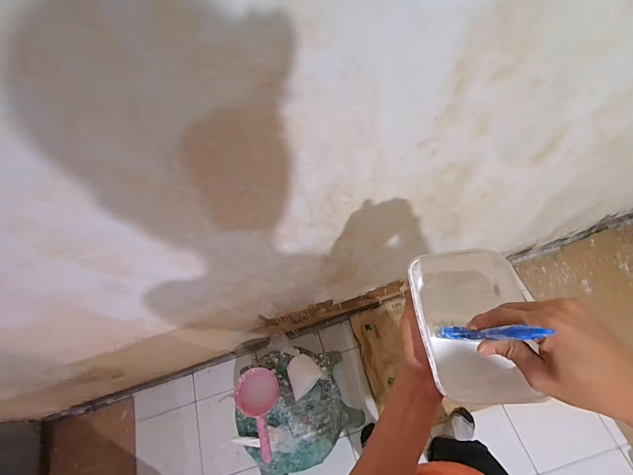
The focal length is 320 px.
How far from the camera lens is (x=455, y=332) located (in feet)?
1.134

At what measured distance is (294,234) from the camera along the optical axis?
0.683m

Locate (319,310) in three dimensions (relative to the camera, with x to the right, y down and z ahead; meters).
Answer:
(0.012, 0.285, 1.249)

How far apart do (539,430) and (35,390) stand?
1.710 metres

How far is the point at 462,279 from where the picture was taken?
1.387 ft

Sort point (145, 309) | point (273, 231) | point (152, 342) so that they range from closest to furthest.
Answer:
point (273, 231) → point (145, 309) → point (152, 342)

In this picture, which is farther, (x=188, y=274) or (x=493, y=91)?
(x=188, y=274)

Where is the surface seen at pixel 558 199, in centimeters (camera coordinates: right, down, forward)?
(74.9, -11.7, 98.7)

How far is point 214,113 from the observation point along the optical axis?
0.381 m

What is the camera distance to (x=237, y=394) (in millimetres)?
1026

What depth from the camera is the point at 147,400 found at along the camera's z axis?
1.400 m

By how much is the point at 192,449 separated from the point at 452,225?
1338 millimetres

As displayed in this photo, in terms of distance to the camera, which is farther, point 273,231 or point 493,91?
point 273,231

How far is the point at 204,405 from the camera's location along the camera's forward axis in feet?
4.533

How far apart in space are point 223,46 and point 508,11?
338 millimetres

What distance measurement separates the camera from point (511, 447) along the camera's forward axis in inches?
46.33

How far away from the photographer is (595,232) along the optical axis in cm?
148.4

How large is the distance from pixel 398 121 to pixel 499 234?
0.822 meters

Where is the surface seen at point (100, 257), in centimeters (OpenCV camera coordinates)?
(-40.8, 3.8, 60.0)

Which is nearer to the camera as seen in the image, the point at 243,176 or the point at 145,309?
the point at 243,176

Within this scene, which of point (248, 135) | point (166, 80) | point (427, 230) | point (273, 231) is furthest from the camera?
point (427, 230)

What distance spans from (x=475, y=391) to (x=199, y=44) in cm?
45.5

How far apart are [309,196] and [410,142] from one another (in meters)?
0.198
